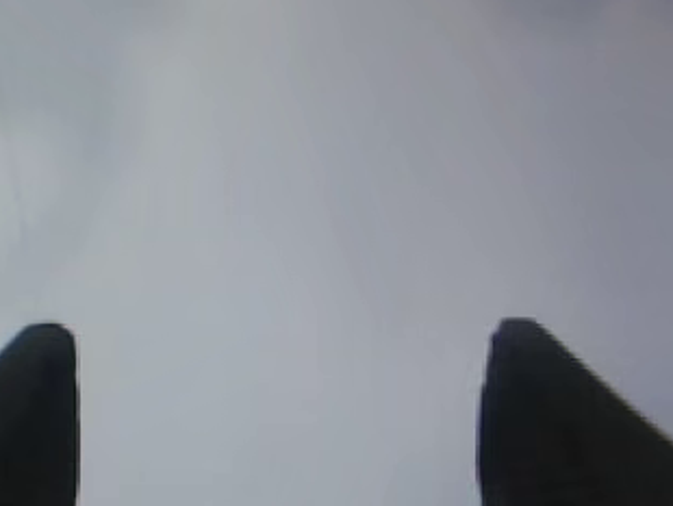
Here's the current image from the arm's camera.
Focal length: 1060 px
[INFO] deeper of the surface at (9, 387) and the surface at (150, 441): The surface at (150, 441).
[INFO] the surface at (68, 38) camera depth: 0.26 m.
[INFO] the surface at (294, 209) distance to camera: 0.28 m.
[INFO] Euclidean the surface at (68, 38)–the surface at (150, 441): 0.11 m.
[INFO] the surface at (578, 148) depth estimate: 0.29 m.
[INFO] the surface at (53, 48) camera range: 0.26 m.
